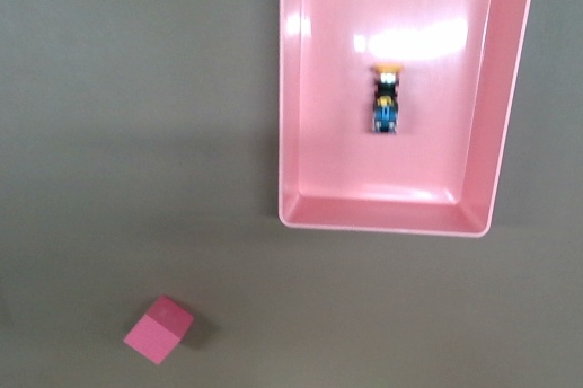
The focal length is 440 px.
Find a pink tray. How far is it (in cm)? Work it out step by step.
Position in the image: (451, 25)
Edges: (280, 104), (510, 104)
Apparent size = 510 − 280 = 230 px
Real size ≈ 24.5 cm
Depth = focal length × real size ÷ apparent size = 440 × 24.5 ÷ 230 = 46.9 cm
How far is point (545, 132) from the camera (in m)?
0.56
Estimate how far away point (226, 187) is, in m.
0.59
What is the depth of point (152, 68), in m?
0.54
